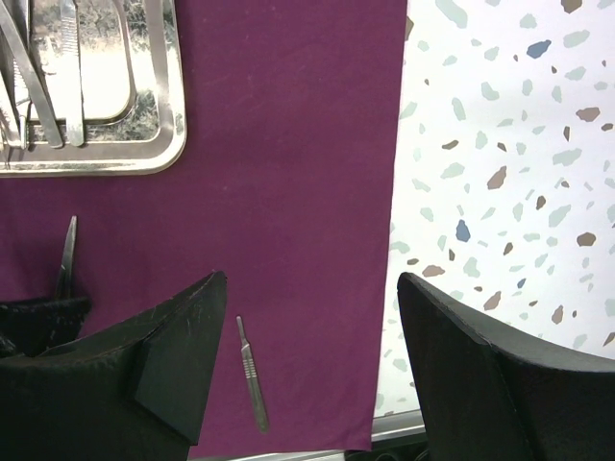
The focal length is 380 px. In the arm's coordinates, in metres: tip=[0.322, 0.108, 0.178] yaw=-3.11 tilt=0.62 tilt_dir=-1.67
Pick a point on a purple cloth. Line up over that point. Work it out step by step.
Purple cloth: at (274, 199)
Where the gripper would land: (295, 205)
Gap right in the picture ≈ -0.017 m
Gap up in the picture ≈ 0.006 m
Picture right, in the arm's axes = (cos(yaw), sin(yaw)) = (cos(-3.11), sin(-3.11)) = (-1.000, -0.032)
Picture up, in the arm's axes = (-sin(yaw), cos(yaw)) = (0.032, -1.000)
Move = gap right × picture right + gap up × picture up = -0.017 × (-1.000, -0.032) + 0.006 × (0.032, -1.000) = (0.017, -0.005) m
Target = tip + move = (0.322, 0.108) + (0.017, -0.005) = (0.339, 0.103) m
Distance to move = √(0.017² + (-0.005)²) = 0.018 m
Lined up already (within 0.02 m)? 0.018 < 0.02, so yes
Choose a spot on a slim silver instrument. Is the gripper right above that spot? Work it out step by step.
Slim silver instrument: at (246, 351)
Where the gripper would land: (295, 205)
Gap right in the picture ≈ -0.046 m
Gap up in the picture ≈ -0.136 m
Picture right, in the arm's axes = (cos(yaw), sin(yaw)) = (cos(-3.11), sin(-3.11)) = (-1.000, -0.032)
Picture up, in the arm's axes = (-sin(yaw), cos(yaw)) = (0.032, -1.000)
Move = gap right × picture right + gap up × picture up = -0.046 × (-1.000, -0.032) + (-0.136) × (0.032, -1.000) = (0.042, 0.137) m
Target = tip + move = (0.322, 0.108) + (0.042, 0.137) = (0.364, 0.245) m
Distance to move = √(0.042² + 0.137²) = 0.143 m
Lined up (within 0.02 m)? 0.143 ≥ 0.02, so no
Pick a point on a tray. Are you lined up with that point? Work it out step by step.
Tray: at (131, 66)
Where the gripper would land: (295, 205)
Gap right in the picture ≈ -0.115 m
Gap up in the picture ≈ 0.104 m
Picture right, in the arm's axes = (cos(yaw), sin(yaw)) = (cos(-3.11), sin(-3.11)) = (-1.000, -0.032)
Picture up, in the arm's axes = (-sin(yaw), cos(yaw)) = (0.032, -1.000)
Move = gap right × picture right + gap up × picture up = -0.115 × (-1.000, -0.032) + 0.104 × (0.032, -1.000) = (0.118, -0.100) m
Target = tip + move = (0.322, 0.108) + (0.118, -0.100) = (0.440, 0.008) m
Distance to move = √(0.118² + (-0.100)²) = 0.155 m
Lined up (within 0.02 m)? 0.155 ≥ 0.02, so no
